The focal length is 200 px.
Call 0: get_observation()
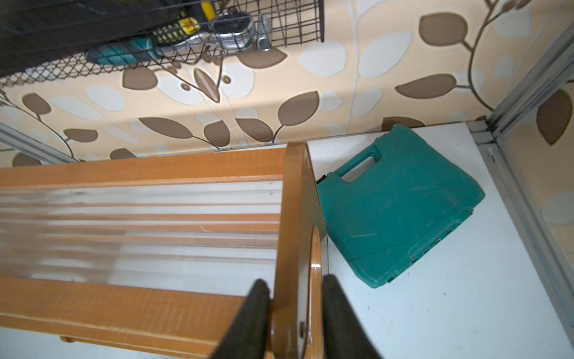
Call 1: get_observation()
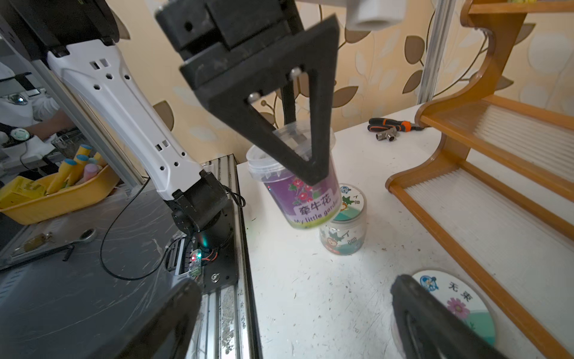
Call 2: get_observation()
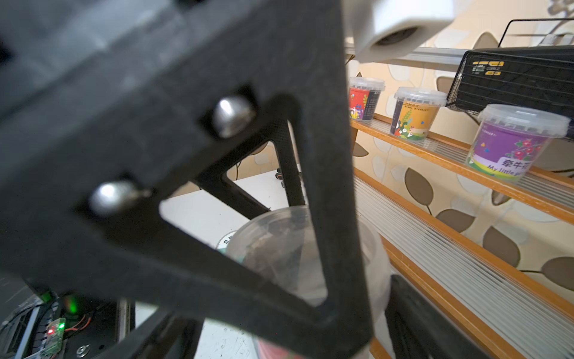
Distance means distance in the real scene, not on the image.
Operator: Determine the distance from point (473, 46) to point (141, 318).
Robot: Roughly 33 inches
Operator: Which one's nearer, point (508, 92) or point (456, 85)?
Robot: Point (508, 92)
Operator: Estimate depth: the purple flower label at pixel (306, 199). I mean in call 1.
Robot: Roughly 6 inches
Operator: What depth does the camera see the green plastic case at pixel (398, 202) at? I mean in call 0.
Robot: Roughly 13 inches
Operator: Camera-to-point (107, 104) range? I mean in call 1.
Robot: Roughly 10 inches
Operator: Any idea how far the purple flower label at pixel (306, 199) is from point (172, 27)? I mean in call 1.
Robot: Roughly 4 inches
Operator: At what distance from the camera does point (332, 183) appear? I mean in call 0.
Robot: Roughly 15 inches
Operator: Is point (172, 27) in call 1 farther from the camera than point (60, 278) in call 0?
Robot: No
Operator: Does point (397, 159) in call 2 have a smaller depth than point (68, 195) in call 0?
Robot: No
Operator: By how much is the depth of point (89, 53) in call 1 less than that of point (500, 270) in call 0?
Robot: 3 inches
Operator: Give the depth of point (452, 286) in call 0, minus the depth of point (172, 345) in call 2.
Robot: 10 inches
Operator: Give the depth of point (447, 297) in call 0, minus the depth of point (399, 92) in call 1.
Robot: -16 inches
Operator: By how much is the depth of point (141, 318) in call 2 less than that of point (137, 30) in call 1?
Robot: 5 inches
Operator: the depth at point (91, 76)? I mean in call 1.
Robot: Roughly 10 inches
